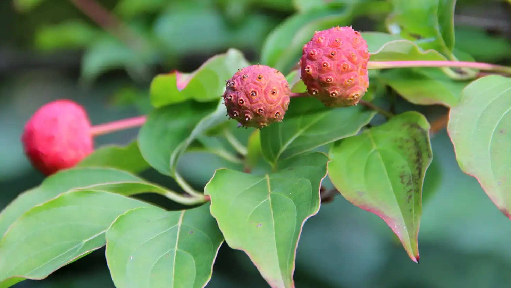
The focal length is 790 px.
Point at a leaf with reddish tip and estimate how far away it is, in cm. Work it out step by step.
Pixel: (387, 173)
Endpoints: (379, 126), (412, 260)
Span in the image = √((412 − 379)² + (260 − 126)²) = 138 px
Physical span ≈ 3.5 cm
Distance from the camera = focal length × physical span ÷ span in the image = 790 × 3.5 ÷ 138 = 20.0 cm
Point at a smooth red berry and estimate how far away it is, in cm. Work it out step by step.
Pixel: (57, 136)
Endpoints: (34, 165), (82, 106)
Span in the image = √((82 − 34)² + (165 − 106)²) = 76 px
Physical span ≈ 2.3 cm
Distance from the camera = focal length × physical span ÷ span in the image = 790 × 2.3 ÷ 76 = 23.9 cm
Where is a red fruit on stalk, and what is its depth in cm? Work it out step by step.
Pixel: (336, 66)
Endpoints: (334, 27), (337, 106)
Span in the image = √((337 − 334)² + (106 − 27)²) = 79 px
Physical span ≈ 1.9 cm
Distance from the camera = focal length × physical span ÷ span in the image = 790 × 1.9 ÷ 79 = 19.0 cm
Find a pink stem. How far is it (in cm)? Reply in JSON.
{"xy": [449, 64], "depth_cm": 20.8}
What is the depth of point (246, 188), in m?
0.203
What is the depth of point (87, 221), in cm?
20.9
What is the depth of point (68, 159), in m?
0.244
